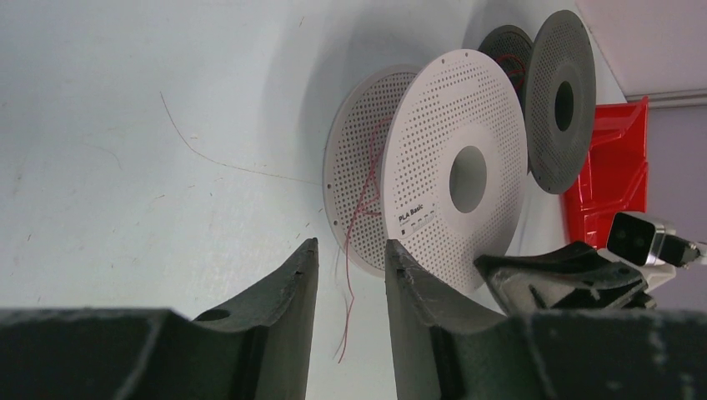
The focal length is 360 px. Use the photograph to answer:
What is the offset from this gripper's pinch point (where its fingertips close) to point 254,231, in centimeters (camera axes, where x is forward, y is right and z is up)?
(9.3, -6.7, -0.2)

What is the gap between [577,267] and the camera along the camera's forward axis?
1.044 ft

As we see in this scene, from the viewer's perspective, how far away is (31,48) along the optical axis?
16.1 centimetres

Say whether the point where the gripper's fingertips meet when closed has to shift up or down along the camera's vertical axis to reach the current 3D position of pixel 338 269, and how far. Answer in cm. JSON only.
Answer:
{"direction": "down", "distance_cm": 3.8}

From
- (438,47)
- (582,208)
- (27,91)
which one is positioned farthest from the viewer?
(582,208)

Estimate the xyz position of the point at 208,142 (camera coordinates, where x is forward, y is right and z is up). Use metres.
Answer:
(0.216, -0.089, 0.035)

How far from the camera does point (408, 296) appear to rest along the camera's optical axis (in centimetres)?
8.6

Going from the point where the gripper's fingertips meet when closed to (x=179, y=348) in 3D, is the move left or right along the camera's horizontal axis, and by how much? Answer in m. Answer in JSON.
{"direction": "left", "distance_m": 0.017}

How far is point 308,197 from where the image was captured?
268 mm

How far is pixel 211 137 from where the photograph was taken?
0.217 m

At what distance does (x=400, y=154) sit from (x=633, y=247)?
0.247 m

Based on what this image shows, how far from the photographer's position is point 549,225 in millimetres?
573

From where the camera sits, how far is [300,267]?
0.107 metres

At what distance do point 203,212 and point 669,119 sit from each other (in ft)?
3.238

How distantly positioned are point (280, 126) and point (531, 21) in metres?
0.398

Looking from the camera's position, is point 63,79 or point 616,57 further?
point 616,57

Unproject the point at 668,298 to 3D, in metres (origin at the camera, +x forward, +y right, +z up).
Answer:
(0.716, 0.629, -0.198)

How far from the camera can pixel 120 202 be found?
19.0 cm

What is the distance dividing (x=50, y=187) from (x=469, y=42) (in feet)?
1.229

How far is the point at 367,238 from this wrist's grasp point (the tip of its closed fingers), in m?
0.163

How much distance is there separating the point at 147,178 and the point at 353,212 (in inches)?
6.01

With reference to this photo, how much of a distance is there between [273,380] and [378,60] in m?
0.279

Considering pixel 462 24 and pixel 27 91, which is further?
pixel 462 24

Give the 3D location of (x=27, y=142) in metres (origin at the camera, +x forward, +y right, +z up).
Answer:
(0.164, -0.152, 0.027)

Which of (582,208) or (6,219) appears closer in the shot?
(6,219)

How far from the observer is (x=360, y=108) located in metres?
0.289

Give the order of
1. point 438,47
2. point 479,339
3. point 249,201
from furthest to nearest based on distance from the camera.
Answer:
point 438,47 > point 249,201 > point 479,339
